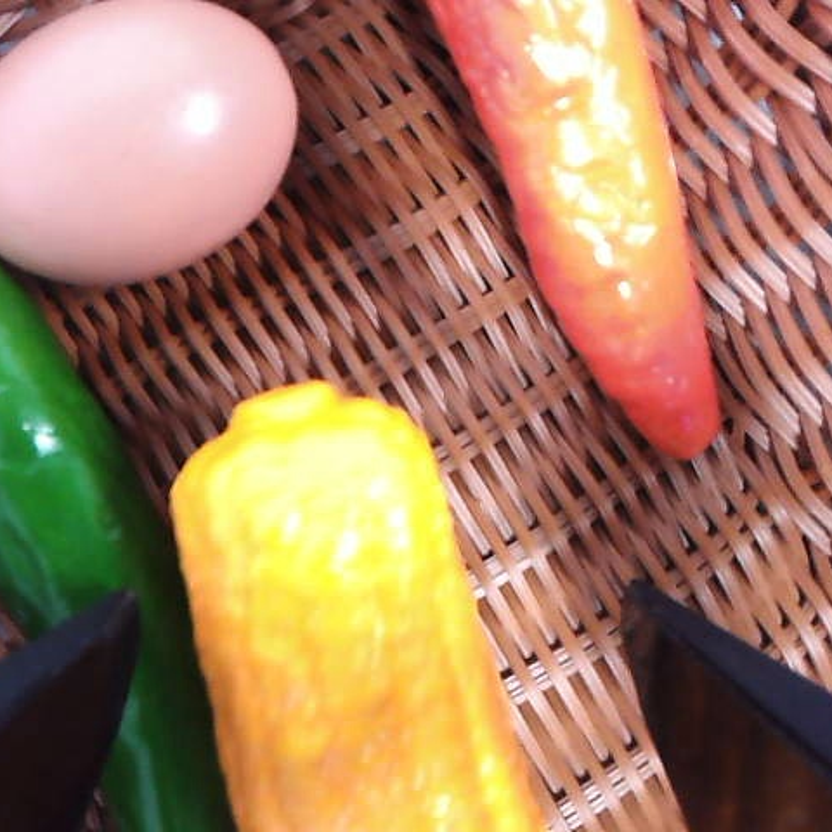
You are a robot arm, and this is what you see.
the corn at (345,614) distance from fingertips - 1.9 centimeters.
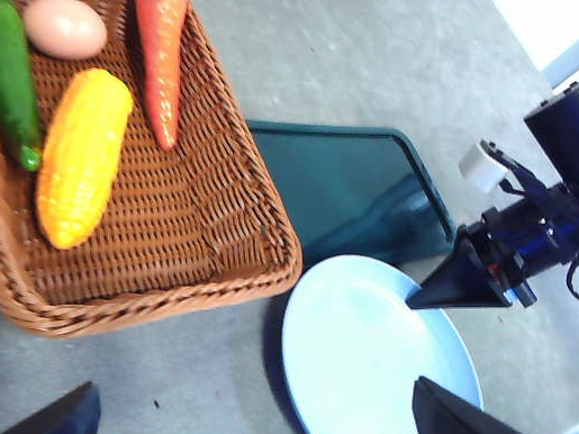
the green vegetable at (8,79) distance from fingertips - 31.1 centimeters.
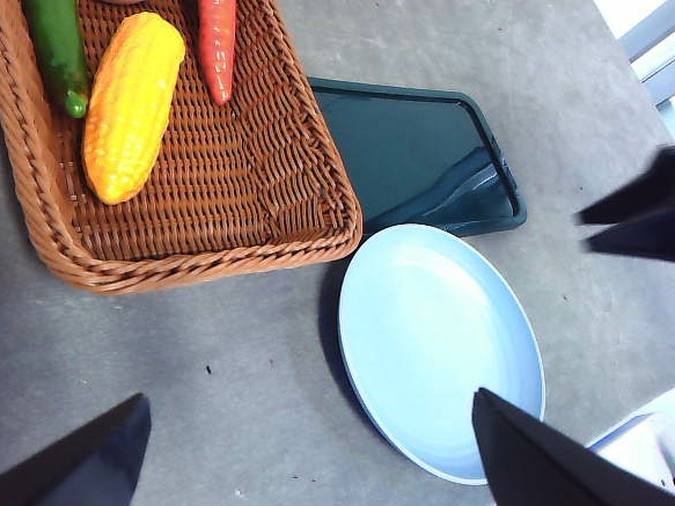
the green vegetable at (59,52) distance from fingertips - 29.8 centimeters.
